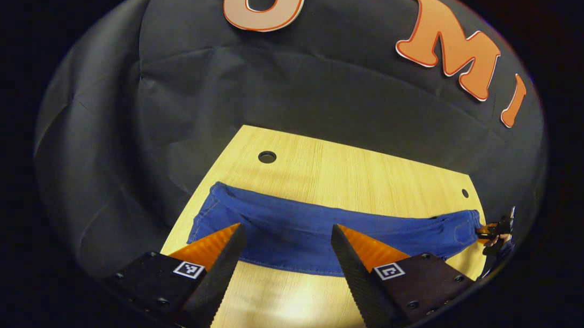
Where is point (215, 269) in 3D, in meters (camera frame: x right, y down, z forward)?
(-0.044, 0.071, 0.075)

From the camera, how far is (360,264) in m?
0.083

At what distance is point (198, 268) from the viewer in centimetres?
6.6

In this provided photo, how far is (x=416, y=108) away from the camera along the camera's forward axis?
0.283 meters

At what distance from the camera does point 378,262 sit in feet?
0.265

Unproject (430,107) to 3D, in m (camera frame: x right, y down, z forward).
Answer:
(0.304, -0.133, 0.264)

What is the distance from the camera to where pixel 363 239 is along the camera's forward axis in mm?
115

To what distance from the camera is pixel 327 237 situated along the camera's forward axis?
0.291 m

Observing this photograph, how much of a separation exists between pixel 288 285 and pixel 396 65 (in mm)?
489

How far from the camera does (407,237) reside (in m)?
0.296

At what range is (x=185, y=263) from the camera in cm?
6.7

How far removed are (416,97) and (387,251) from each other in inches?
13.44

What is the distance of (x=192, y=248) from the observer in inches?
3.63

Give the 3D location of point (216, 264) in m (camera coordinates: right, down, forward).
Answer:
(-0.046, 0.071, 0.081)
